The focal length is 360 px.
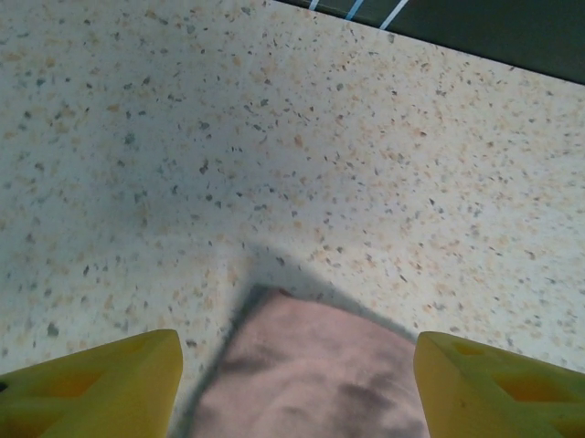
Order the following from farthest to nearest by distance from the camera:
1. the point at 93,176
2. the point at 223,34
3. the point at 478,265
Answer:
the point at 478,265 > the point at 223,34 > the point at 93,176

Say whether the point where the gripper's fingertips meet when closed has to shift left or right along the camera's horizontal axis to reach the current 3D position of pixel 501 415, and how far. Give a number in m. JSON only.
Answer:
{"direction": "right", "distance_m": 0.032}

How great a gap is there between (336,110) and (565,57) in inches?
5.27

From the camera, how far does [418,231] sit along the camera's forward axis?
0.162 metres

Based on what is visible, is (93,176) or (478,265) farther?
(478,265)

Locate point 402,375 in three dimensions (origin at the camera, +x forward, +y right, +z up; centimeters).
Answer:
(15.0, 4.7, -6.7)

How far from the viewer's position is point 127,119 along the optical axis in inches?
5.14

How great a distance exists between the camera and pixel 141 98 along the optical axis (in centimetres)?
13.3

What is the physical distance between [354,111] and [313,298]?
0.278 ft

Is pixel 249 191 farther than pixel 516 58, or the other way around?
pixel 516 58

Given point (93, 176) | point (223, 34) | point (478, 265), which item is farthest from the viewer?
point (478, 265)

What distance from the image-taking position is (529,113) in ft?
0.637

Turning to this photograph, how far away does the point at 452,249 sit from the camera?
0.547 feet

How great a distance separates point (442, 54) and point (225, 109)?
4.65 inches

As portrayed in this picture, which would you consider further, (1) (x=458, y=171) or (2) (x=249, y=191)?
(1) (x=458, y=171)

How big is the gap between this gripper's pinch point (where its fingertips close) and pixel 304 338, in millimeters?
49

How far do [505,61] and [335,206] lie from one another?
0.437ft

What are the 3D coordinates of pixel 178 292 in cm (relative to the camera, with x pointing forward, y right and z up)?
(12.8, -4.1, -2.7)

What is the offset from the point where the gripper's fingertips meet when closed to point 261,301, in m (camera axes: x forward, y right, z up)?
(0.044, -0.013, 0.002)

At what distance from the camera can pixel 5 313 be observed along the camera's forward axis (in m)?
0.112

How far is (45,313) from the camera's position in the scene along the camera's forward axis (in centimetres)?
11.5

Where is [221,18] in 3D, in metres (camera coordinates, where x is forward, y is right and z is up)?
(0.147, -0.029, 0.083)

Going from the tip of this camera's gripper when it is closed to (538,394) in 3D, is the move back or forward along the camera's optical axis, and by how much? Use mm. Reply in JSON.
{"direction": "back", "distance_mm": 27}

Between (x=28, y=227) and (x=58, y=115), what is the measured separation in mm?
40

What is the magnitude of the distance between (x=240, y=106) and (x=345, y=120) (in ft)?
0.154

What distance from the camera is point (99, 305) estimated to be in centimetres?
12.0

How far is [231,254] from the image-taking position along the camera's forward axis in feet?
0.445
